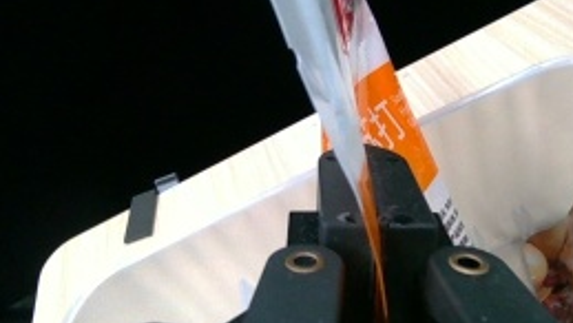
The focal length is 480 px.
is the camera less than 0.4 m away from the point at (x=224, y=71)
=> no
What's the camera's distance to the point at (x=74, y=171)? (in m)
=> about 0.907 m
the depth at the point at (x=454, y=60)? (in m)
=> about 0.343 m
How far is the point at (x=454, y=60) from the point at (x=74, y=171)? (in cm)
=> about 76.8 cm
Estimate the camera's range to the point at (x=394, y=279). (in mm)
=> about 76 mm
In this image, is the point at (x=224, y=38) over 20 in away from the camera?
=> yes
